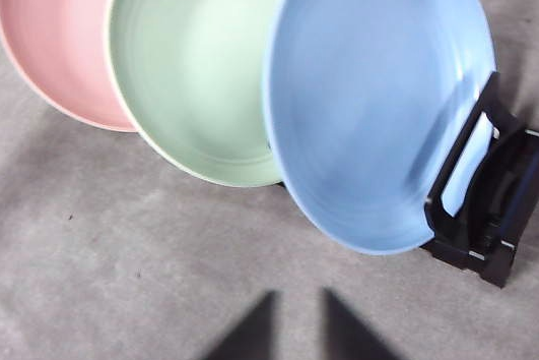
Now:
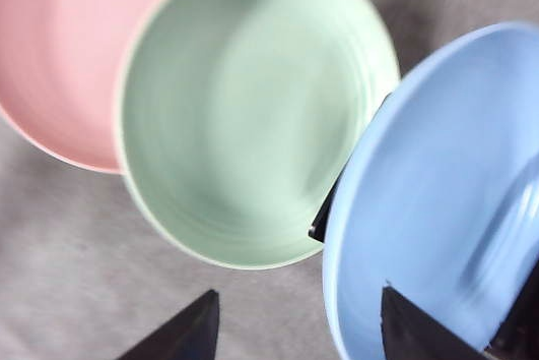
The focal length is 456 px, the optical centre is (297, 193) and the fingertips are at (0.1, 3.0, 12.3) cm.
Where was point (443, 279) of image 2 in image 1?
[389, 177]
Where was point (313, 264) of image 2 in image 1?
[280, 207]
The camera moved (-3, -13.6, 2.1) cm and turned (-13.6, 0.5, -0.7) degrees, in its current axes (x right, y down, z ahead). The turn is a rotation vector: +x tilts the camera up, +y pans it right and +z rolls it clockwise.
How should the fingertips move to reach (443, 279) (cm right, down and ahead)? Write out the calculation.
In image 1: (389, 177)
Lens distortion: small
With the camera's turn undone = (389, 177) rotated by (13.6, -0.5, 0.7) degrees = (389, 67)
Disparity in y = 67 − 279 = -212 px
Pixels from centre = 67 − 193 = -126 px
Depth = (focal length × move down − pixels from centre × move ahead) ÷ disparity = (456 × (-13.6) − (-126) × 2.1) ÷ (-212) = (-6201.6 − (-264.6)) ÷ (-212) = -5937 ÷ (-212) = 28.0 cm
Right of the camera = (x − centre x) × depth ÷ focal length = (443 − 297) × 28.0 ÷ 456 = 9.0 cm
Down from the camera = (y − centre y) × depth ÷ focal length = (279 − 193) × 28.0 ÷ 456 = 5.3 cm
Offset = (right, down, depth) − fingertips = (9.0, 5.3, 28.0) − (0.1, 3.0, 12.3) = (8.9, 2.3, 15.7) cm
Would closing now pinch that exact spot? no
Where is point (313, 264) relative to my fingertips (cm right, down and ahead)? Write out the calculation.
In image 1: (280, 207)
Lens distortion: small
With the camera's turn undone = (280, 207) rotated by (13.6, -0.5, 0.7) degrees = (276, 97)
Disparity in y = 97 − 264 = -167 px
Pixels from centre = 97 − 193 = -96 px
Depth = (focal length × move down − pixels from centre × move ahead) ÷ disparity = (456 × (-13.6) − (-96) × 2.1) ÷ (-167) = (-6201.6 − (-201.6)) ÷ (-167) = -6000 ÷ (-167) = 35.9 cm
Right of the camera = (x − centre x) × depth ÷ focal length = (313 − 297) × 35.9 ÷ 456 = 1.3 cm
Down from the camera = (y − centre y) × depth ÷ focal length = (264 − 193) × 35.9 ÷ 456 = 5.6 cm
Offset = (right, down, depth) − fingertips = (1.3, 5.6, 35.9) − (0.1, 3.0, 12.3) = (1.2, 2.6, 23.6) cm
Would closing now pinch that exact spot? no
